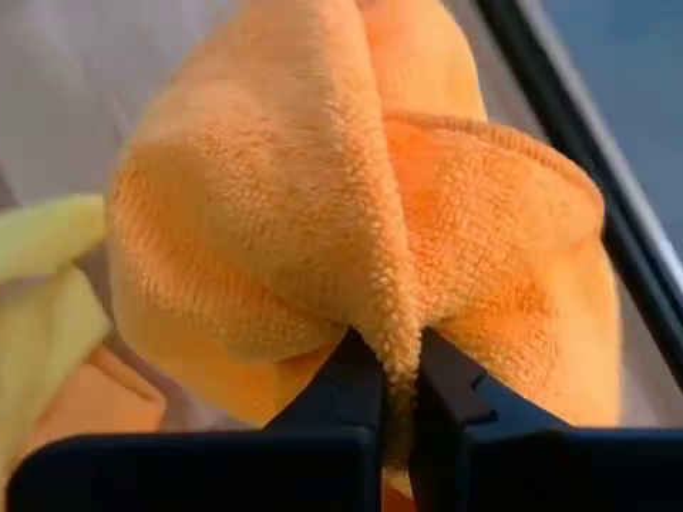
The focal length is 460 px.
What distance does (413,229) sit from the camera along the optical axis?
9.4 centimetres

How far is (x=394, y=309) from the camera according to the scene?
0.083 meters

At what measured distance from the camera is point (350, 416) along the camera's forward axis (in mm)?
62

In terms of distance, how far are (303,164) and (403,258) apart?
0.092 ft

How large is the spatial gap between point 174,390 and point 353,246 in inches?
8.63

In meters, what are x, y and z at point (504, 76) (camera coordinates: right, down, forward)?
(0.113, -0.124, 0.315)

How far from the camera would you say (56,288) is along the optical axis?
0.776 feet

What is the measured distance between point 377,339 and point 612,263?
0.280 m

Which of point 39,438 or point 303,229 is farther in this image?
point 39,438

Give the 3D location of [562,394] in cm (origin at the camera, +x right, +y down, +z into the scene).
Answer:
(4.8, 3.0, 9.8)

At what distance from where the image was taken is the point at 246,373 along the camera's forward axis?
0.112 meters

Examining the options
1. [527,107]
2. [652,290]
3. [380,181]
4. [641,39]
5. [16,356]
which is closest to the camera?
[380,181]

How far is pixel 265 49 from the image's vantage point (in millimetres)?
113

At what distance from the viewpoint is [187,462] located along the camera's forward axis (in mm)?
35

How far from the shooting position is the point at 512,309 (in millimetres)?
99

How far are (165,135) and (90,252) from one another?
0.626ft

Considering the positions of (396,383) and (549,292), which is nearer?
(396,383)

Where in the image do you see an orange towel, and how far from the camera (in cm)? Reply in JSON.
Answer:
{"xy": [356, 214], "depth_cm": 8.7}
